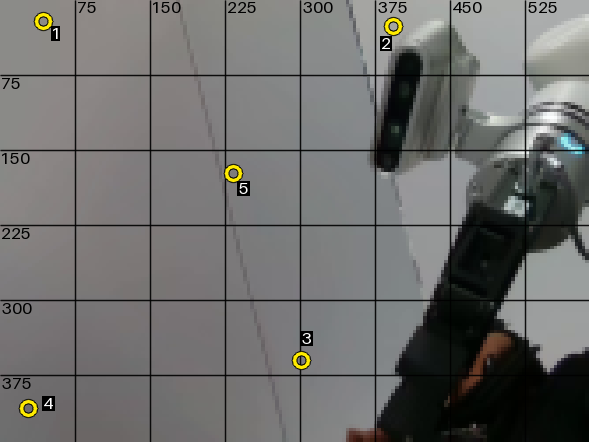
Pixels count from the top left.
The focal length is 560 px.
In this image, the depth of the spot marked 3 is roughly 624 millimetres.
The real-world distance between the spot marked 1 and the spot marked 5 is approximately 228 millimetres.
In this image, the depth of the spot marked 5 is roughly 596 millimetres.
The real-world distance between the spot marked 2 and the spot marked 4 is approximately 757 millimetres.
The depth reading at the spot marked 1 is 446 millimetres.
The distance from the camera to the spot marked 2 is 894 millimetres.
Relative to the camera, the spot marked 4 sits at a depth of 373 millimetres.
